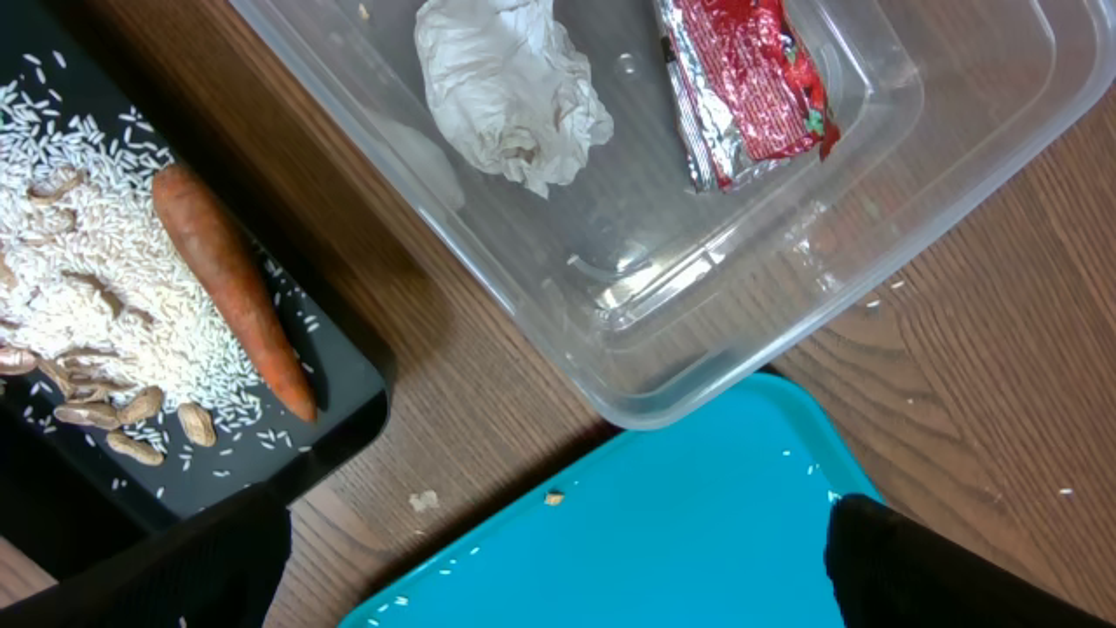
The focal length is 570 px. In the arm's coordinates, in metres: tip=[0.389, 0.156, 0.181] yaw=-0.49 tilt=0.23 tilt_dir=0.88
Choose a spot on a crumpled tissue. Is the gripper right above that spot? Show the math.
Crumpled tissue: at (508, 88)
Where the gripper would land: (544, 356)
Gap right in the image ≈ -0.013 m
Gap up in the image ≈ 0.090 m
Image right, in the arm's axes = (cos(yaw), sin(yaw)) = (cos(-0.49), sin(-0.49)) = (0.882, -0.471)
Image up, in the arm's axes = (-sin(yaw), cos(yaw)) = (0.471, 0.882)
Move = gap right × image right + gap up × image up = -0.013 × (0.882, -0.471) + 0.090 × (0.471, 0.882) = (0.031, 0.086) m
Target = tip + move = (0.389, 0.156) + (0.031, 0.086) = (0.420, 0.242) m
Distance to move = √(0.031² + 0.086²) = 0.091 m
Lined up (within 0.02 m)? 0.091 ≥ 0.02, so no
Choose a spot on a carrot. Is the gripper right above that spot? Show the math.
Carrot: at (236, 288)
Where the gripper would land: (544, 356)
Gap right in the image ≈ -0.133 m
Gap up in the image ≈ 0.009 m
Image right, in the arm's axes = (cos(yaw), sin(yaw)) = (cos(-0.49), sin(-0.49)) = (0.882, -0.471)
Image up, in the arm's axes = (-sin(yaw), cos(yaw)) = (0.471, 0.882)
Move = gap right × image right + gap up × image up = -0.133 × (0.882, -0.471) + 0.009 × (0.471, 0.882) = (-0.113, 0.071) m
Target = tip + move = (0.389, 0.156) + (-0.113, 0.071) = (0.276, 0.227) m
Distance to move = √((-0.113)² + 0.071²) = 0.133 m
Lined up (within 0.02 m)? 0.133 ≥ 0.02, so no
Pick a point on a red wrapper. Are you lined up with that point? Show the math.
Red wrapper: at (750, 79)
Where the gripper would land: (544, 356)
Gap right in the image ≈ 0.081 m
Gap up in the image ≈ 0.095 m
Image right, in the arm's axes = (cos(yaw), sin(yaw)) = (cos(-0.49), sin(-0.49)) = (0.882, -0.471)
Image up, in the arm's axes = (-sin(yaw), cos(yaw)) = (0.471, 0.882)
Move = gap right × image right + gap up × image up = 0.081 × (0.882, -0.471) + 0.095 × (0.471, 0.882) = (0.116, 0.046) m
Target = tip + move = (0.389, 0.156) + (0.116, 0.046) = (0.505, 0.202) m
Distance to move = √(0.116² + 0.046²) = 0.125 m
Lined up (within 0.02 m)? 0.125 ≥ 0.02, so no
